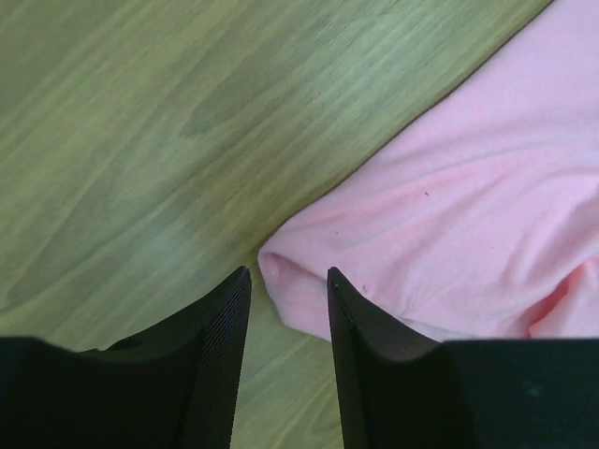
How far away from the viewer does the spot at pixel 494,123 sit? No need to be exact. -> ~20 cm
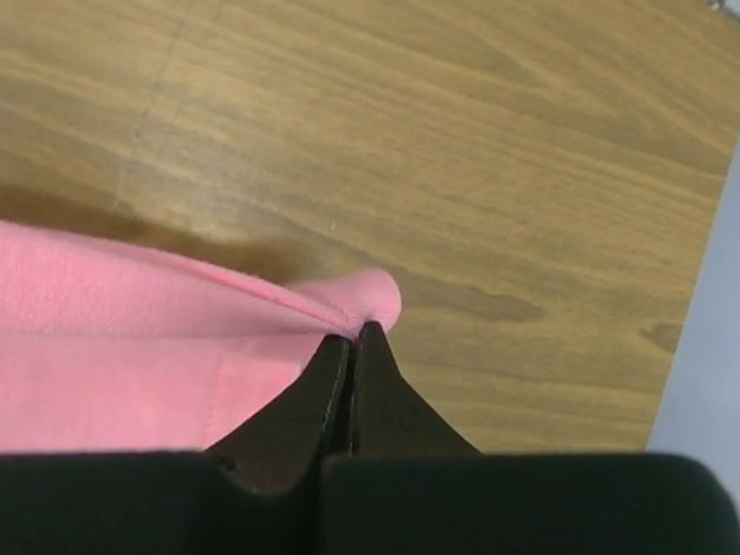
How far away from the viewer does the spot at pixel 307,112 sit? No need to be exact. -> ~19 cm
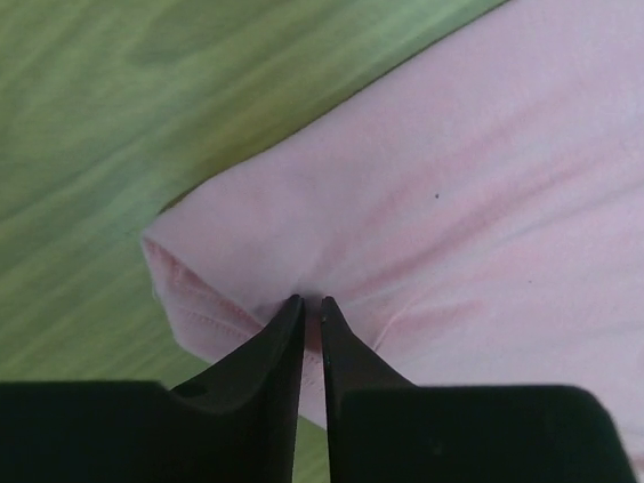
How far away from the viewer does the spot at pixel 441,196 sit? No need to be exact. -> ~15 cm
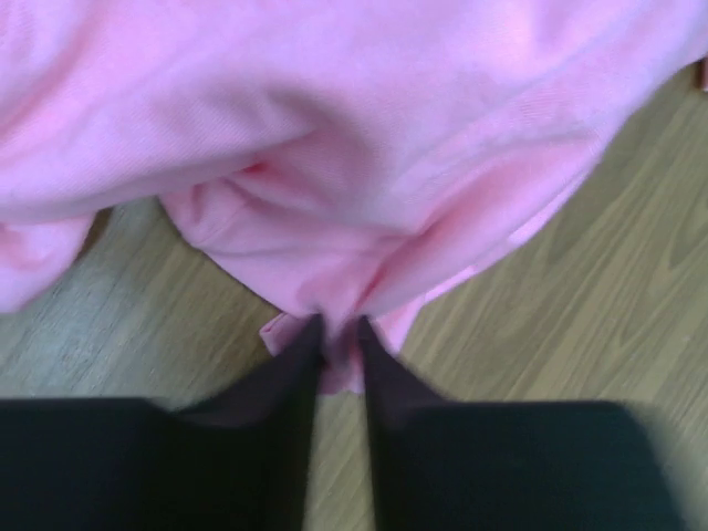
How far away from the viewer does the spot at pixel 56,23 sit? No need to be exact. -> ~11 cm
